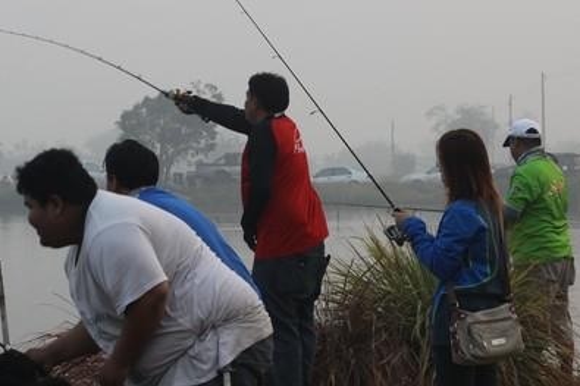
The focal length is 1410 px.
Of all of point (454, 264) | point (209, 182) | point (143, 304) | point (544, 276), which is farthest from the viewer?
point (209, 182)

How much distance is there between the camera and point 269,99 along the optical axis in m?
7.18

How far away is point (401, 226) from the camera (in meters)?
5.67

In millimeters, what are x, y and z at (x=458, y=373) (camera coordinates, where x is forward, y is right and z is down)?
(5602, 655, 703)

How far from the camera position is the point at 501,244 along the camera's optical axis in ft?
18.3

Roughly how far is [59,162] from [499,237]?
2130 mm

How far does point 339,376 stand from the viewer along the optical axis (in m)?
8.54

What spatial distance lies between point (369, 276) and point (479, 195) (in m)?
3.71

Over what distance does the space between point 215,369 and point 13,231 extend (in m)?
38.9

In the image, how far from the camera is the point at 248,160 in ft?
23.7

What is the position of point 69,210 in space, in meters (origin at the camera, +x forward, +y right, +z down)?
(4.05, -0.63, 0.05)

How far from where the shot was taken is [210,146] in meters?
55.2

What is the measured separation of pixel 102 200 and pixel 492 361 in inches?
78.8

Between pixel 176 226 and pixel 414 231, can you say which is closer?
pixel 176 226

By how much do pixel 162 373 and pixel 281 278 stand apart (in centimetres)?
313

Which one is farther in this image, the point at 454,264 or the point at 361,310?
the point at 361,310

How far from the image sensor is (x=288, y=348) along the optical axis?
7.68 m

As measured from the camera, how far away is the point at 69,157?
13.5ft

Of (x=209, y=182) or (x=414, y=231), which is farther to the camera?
(x=209, y=182)

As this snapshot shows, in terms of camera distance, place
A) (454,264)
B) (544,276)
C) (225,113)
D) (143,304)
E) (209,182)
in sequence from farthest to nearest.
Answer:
(209,182)
(544,276)
(225,113)
(454,264)
(143,304)

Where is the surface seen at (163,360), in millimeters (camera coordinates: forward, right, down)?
(4217, -377, 499)

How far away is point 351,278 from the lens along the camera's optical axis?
9144mm

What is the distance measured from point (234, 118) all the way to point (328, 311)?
2.03m
